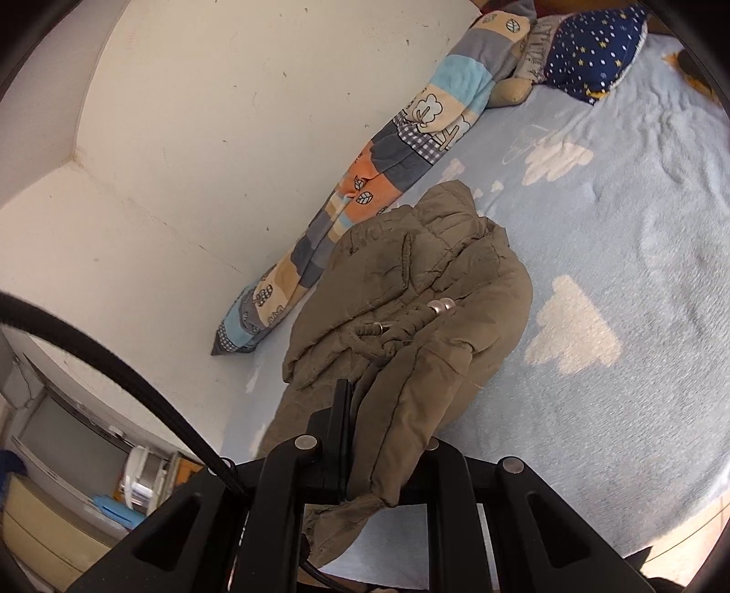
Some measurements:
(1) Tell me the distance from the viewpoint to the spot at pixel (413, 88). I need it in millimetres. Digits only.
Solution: 860
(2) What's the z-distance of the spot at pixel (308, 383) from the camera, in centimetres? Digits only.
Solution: 46.5
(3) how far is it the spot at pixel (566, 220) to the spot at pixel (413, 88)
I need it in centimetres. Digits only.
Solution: 103.2
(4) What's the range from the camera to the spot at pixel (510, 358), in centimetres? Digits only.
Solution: 23.0
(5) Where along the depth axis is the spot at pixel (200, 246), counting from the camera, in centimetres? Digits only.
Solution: 142.9
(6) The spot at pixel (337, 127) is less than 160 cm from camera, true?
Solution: Yes.
